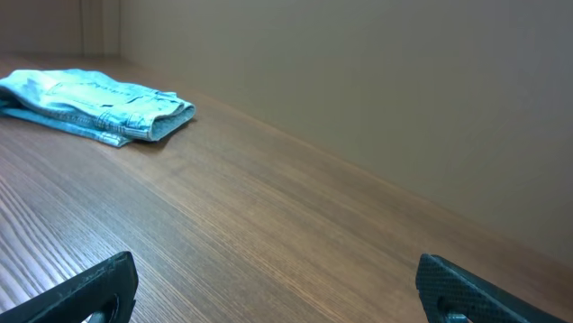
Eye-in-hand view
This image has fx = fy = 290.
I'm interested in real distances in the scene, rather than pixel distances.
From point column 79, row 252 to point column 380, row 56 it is 0.549 m.
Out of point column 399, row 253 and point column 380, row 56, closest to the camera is point column 399, row 253.
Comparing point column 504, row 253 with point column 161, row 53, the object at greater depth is point column 161, row 53.
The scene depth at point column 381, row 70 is 0.559 m.
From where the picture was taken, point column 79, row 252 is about 0.289 m away.
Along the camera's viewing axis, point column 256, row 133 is 0.664 m out.
